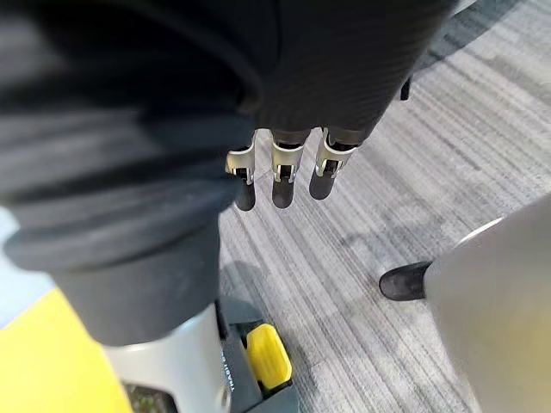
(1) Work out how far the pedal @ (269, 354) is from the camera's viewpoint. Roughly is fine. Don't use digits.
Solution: five hundred twenty-four millimetres
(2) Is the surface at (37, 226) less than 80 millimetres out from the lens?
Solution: yes
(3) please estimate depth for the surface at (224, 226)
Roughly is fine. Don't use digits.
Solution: seven hundred nineteen millimetres
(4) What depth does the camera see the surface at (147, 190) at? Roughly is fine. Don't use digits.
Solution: forty-nine millimetres
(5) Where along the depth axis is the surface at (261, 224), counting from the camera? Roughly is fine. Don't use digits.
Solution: six hundred seventy-five millimetres
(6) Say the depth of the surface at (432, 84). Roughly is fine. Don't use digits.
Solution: six hundred twelve millimetres
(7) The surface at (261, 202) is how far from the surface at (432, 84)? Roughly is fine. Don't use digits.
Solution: four hundred ninety-seven millimetres
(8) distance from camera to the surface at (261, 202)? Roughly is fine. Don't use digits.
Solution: six hundred ninety-four millimetres
